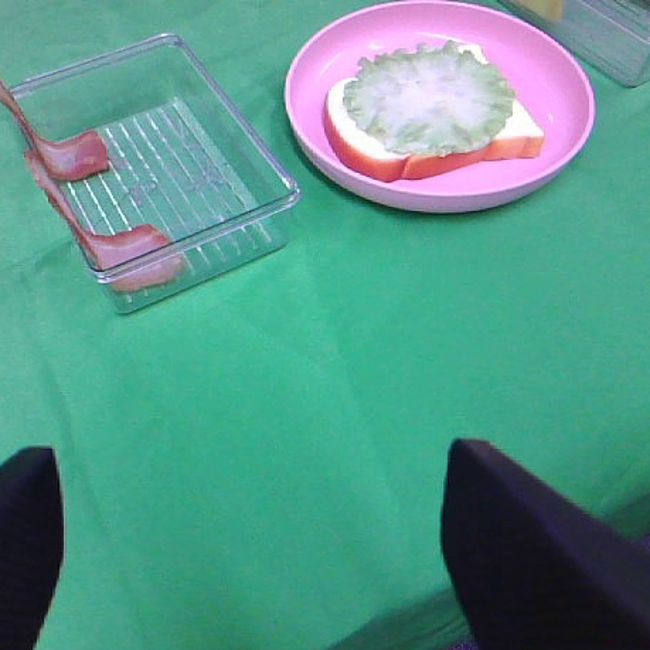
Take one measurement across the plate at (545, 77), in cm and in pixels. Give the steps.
Actual span: about 20.7 cm
Edge pixels: (286, 106), (594, 106)
Apparent span = 594 - 286 = 308 px
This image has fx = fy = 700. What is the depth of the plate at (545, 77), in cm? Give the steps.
Depth = focal length * actual span / apparent span = 700 * 20.7 / 308 = 47.0 cm
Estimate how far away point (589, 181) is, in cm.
47.6
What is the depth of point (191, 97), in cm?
52.0
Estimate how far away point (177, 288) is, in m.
0.430
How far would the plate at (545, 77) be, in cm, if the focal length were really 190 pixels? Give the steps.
Depth = focal length * actual span / apparent span = 190 * 20.7 / 308 = 12.8 cm
